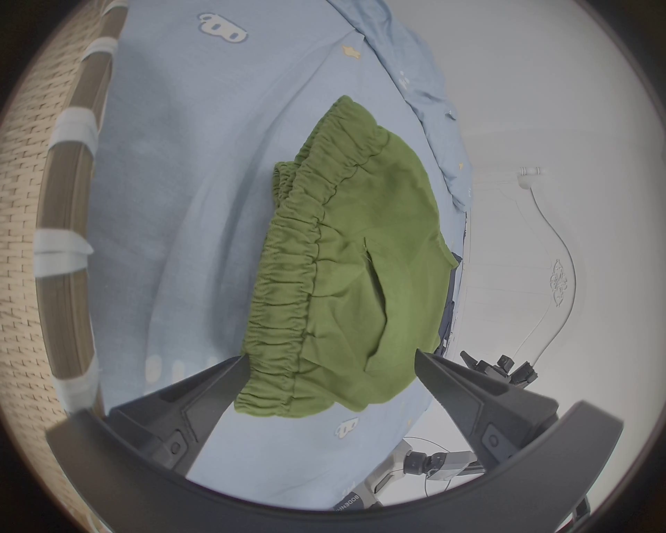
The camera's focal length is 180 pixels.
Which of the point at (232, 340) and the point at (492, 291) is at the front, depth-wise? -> The point at (232, 340)
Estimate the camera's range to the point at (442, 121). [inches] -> 14.0 inches
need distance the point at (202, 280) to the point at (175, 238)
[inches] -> 1.0 inches
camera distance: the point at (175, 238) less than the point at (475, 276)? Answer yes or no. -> Yes
